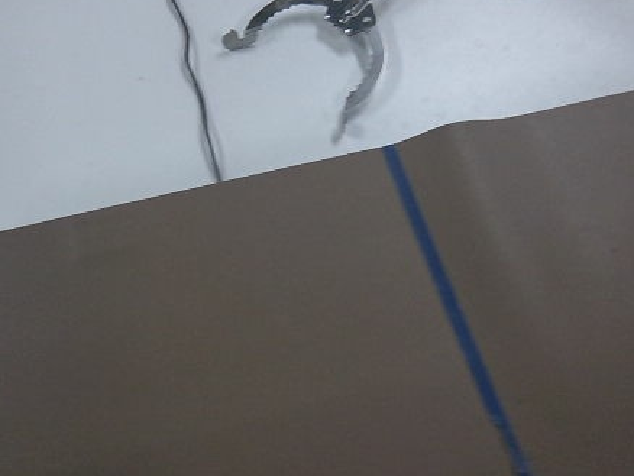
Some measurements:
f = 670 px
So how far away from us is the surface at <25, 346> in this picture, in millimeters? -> 387 mm
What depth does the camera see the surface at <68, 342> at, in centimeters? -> 39.0 cm
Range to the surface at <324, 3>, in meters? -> 0.569 m
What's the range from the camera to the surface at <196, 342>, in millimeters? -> 395 mm
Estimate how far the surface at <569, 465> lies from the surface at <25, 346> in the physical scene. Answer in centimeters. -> 31.5 cm
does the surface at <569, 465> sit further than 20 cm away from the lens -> yes
